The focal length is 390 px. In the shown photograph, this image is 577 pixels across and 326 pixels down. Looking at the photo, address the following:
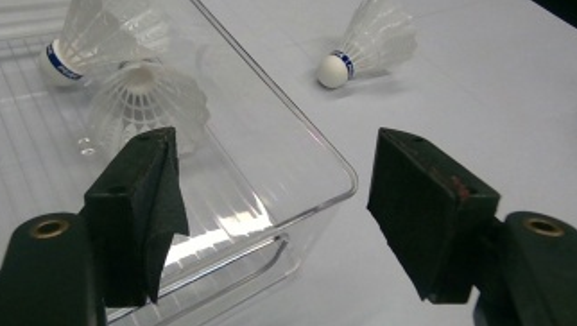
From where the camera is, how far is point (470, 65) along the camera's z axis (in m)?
0.412

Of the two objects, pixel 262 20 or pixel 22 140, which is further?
pixel 262 20

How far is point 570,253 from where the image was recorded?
71 millimetres

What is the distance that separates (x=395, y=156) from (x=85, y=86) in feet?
0.764

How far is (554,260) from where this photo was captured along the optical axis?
2.70 inches

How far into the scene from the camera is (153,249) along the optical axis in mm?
85

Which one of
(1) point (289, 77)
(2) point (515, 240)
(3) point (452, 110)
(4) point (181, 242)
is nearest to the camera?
(2) point (515, 240)

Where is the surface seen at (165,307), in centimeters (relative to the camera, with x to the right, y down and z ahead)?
(-5.9, 6.9, 17.8)

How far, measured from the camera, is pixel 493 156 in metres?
0.323

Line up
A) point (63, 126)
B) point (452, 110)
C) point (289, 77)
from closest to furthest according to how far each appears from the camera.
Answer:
point (63, 126)
point (289, 77)
point (452, 110)

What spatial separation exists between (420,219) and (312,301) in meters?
0.125

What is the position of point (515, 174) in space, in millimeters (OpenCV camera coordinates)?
(175, 10, 316)

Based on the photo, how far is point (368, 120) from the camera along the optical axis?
312 mm

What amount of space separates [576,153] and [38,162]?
0.417m

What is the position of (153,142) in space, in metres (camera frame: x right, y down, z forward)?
(-0.036, -0.005, 0.101)

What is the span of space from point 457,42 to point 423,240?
406 mm

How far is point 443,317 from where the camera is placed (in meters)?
0.217

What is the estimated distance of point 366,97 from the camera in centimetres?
33.1

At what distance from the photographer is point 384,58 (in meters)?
0.325

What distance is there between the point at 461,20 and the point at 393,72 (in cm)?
17.3

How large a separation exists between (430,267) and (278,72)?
0.851 ft

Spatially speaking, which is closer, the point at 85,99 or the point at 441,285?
the point at 441,285

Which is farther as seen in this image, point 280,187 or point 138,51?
point 280,187
